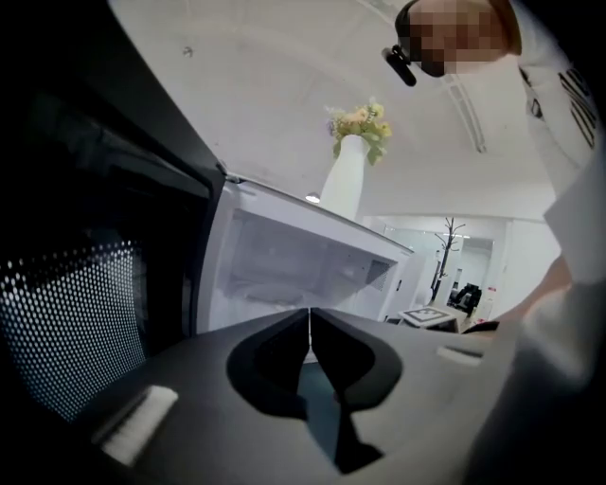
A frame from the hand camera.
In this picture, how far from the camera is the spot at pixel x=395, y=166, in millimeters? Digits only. 2885
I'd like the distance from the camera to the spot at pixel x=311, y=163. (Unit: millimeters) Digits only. 3985
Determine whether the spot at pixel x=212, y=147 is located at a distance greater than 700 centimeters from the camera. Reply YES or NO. NO
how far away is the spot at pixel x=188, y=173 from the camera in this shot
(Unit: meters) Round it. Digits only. 0.06
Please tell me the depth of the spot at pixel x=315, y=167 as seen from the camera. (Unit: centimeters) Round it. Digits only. 410
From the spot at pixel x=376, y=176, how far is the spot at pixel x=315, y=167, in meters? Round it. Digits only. 1.81
